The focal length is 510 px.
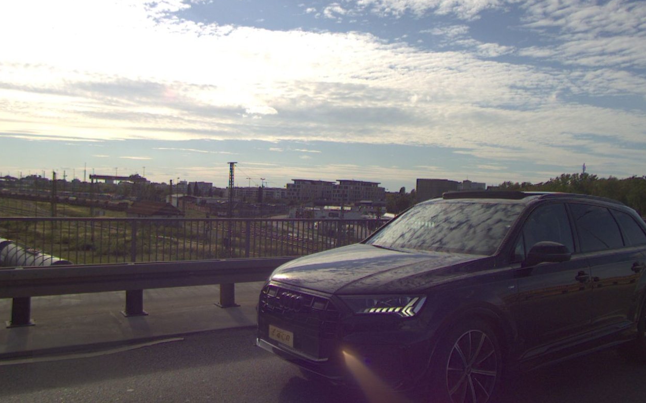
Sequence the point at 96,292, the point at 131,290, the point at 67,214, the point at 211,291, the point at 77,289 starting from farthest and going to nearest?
1. the point at 67,214
2. the point at 211,291
3. the point at 96,292
4. the point at 131,290
5. the point at 77,289

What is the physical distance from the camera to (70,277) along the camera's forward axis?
555cm

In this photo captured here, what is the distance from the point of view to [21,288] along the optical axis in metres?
5.18

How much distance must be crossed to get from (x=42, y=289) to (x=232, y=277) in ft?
7.84

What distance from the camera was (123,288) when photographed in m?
6.04

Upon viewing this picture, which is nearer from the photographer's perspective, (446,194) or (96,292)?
(446,194)

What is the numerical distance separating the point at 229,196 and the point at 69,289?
70.4 metres

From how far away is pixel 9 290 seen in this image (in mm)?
5058

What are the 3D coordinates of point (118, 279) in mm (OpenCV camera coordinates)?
(-2450, 902, 5830)

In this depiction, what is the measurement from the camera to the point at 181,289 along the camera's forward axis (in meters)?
7.56

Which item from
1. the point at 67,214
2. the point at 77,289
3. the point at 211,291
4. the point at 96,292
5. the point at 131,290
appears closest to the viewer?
the point at 77,289

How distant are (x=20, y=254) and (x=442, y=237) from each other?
6520mm

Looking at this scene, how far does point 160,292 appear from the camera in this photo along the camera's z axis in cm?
731

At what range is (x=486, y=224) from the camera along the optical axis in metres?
6.74

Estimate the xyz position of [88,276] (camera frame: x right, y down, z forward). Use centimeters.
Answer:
(-273, 85, 561)

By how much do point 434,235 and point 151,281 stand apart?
3.45 m

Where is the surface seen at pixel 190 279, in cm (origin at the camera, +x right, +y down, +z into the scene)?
(-172, 97, 641)

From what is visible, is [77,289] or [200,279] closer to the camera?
[77,289]

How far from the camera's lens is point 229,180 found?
74.9 metres

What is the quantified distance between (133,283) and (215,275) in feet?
3.66

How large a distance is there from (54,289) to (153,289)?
2.16 m

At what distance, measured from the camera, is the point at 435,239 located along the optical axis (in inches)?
241
